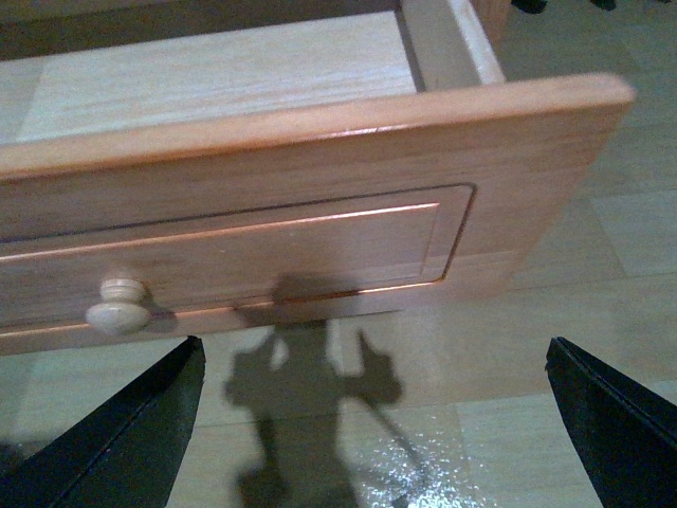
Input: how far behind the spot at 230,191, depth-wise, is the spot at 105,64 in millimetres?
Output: 176 mm
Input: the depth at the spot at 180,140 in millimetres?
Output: 114 mm
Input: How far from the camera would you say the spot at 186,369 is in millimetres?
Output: 89 mm
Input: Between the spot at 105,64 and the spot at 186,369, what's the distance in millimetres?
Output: 305 mm
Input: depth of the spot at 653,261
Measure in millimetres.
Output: 550 mm
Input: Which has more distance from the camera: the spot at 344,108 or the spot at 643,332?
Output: the spot at 643,332
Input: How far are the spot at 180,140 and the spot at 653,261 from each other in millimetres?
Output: 634 mm
